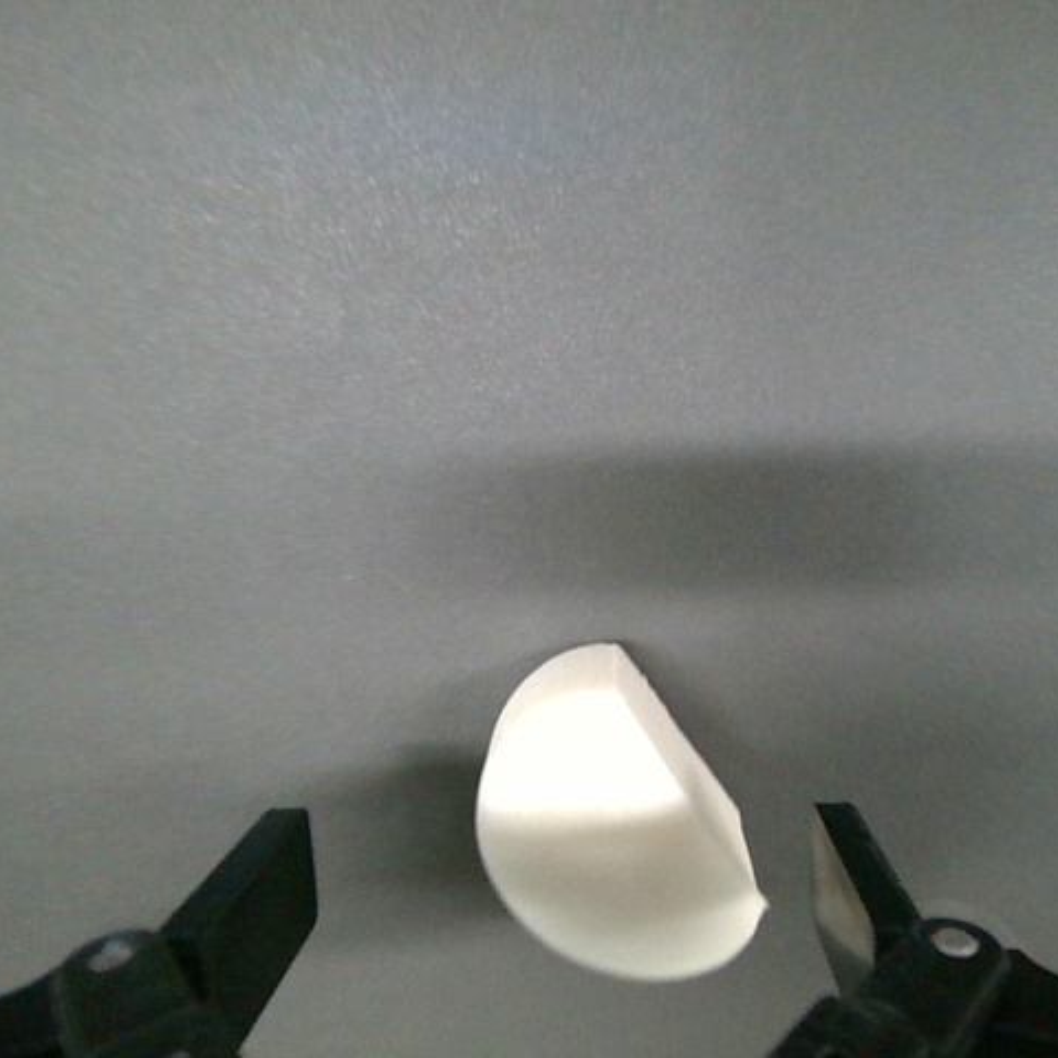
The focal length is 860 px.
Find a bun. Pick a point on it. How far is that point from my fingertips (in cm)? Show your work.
Where the fingertips would meet: at (566, 861), depth ~ 16.4 cm
Bun: at (609, 823), depth ~ 15.8 cm
Ahead = object depth - fingertip depth = 15.8 - 16.4 = -0.6 cm
Right of the fingertips ~ 0.8 cm
Down from the fingertips ~ -0.9 cm
Straight-line distance = sqrt(ahead**2 + right**2 + down**2) = sqrt((-0.6)**2 + 0.8**2 + (-0.9)**2) = 1.3 cm
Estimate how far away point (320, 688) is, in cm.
18.0
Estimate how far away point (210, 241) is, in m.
0.165
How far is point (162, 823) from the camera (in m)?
0.184
